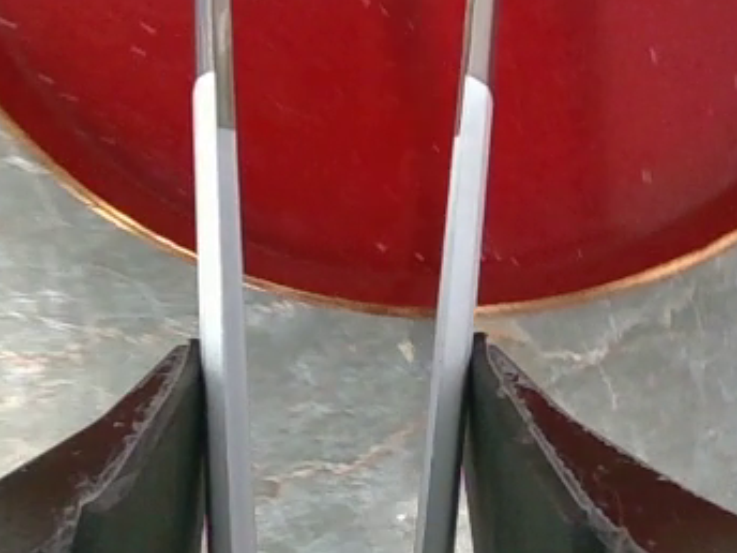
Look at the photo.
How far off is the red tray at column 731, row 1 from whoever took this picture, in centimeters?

Approx. 25.9 centimeters

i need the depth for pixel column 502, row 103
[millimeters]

Approx. 255 millimeters

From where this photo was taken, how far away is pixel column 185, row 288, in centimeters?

Approx. 25.4 centimeters

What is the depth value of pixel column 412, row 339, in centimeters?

Approx. 25.5 centimeters

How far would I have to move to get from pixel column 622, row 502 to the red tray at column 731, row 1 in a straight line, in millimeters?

Approx. 213 millimeters

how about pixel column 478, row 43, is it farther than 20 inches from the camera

No

